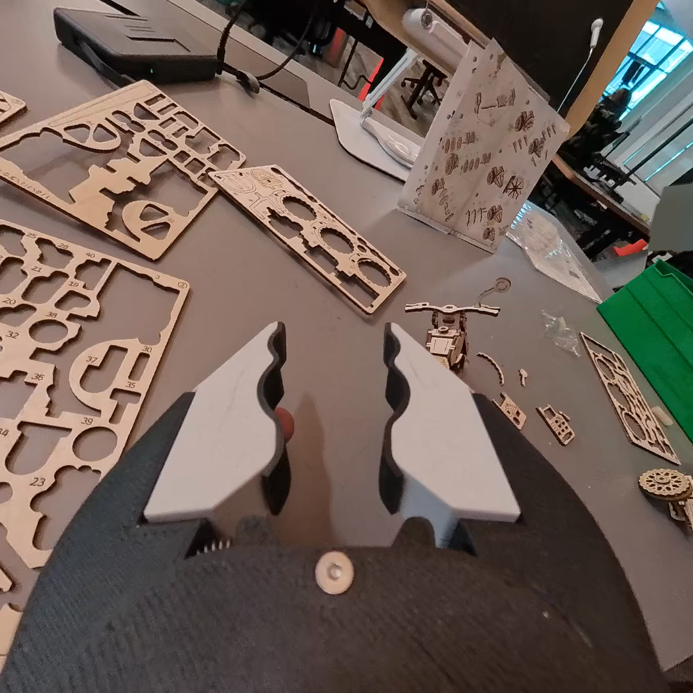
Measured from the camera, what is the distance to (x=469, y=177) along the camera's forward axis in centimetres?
39.4

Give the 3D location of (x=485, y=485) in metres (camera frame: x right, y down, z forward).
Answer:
(0.029, 0.030, 0.067)

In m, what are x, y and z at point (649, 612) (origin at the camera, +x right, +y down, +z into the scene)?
(0.213, 0.187, 0.222)

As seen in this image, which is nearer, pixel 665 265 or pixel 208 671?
pixel 208 671

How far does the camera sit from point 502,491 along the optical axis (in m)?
0.066

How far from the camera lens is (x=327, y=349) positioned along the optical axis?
216 millimetres

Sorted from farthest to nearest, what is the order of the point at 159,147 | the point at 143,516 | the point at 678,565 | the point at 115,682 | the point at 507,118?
the point at 507,118, the point at 678,565, the point at 159,147, the point at 143,516, the point at 115,682

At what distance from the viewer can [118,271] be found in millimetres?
173

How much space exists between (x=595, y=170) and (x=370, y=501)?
11.487 ft

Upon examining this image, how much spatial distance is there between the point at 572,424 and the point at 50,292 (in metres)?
0.411

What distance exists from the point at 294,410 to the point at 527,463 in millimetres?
128

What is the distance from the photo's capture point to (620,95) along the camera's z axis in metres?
2.624

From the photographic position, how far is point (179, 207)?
222mm

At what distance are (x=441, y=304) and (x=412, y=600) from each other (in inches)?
11.75

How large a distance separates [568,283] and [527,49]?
350mm

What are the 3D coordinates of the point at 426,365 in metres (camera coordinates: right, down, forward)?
(0.026, 0.007, 0.104)

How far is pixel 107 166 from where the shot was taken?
0.198m

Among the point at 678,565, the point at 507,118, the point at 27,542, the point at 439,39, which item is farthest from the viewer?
the point at 507,118

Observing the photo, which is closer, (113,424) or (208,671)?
(208,671)

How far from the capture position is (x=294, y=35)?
5.813ft

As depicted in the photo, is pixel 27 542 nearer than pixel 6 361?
Yes

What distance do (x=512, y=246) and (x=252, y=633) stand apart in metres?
0.600

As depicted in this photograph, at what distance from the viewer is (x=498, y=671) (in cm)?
4.0
